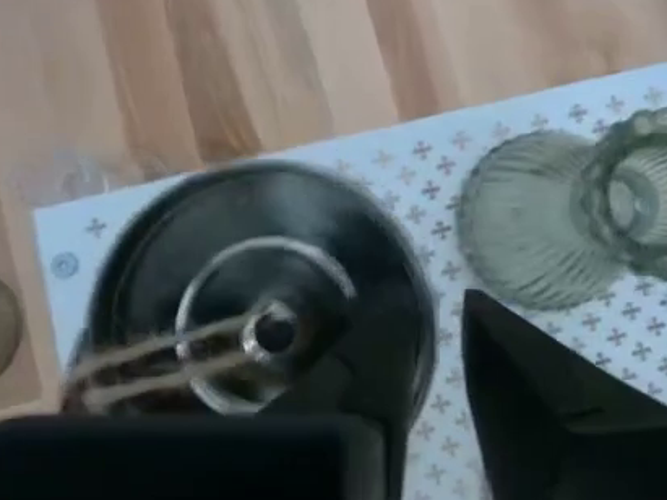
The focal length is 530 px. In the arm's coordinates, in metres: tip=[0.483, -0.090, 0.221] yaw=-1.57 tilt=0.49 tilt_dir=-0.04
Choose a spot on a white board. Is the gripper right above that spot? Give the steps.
White board: at (648, 349)
Going straight down, the gripper lands at: (398, 292)
Error right in the image ≈ 0.091 m
Error up in the image ≈ -0.020 m
Image right, in the arm's axes = (cos(yaw), sin(yaw)) = (cos(-1.57), sin(-1.57)) = (0.001, -1.000)
Image up, in the arm's axes = (-sin(yaw), cos(yaw)) = (1.000, 0.001)
Move = error right × image right + error up × image up = 0.091 × (0.001, -1.000) + (-0.020) × (1.000, 0.001) = (-0.020, -0.091) m
Target = tip + move = (0.483, -0.090) + (-0.020, -0.091) = (0.463, -0.181) m
Length of the move = √((-0.020)² + (-0.091)²) = 0.093 m
Lined up (within 0.02 m)? 0.093 ≥ 0.02, so no
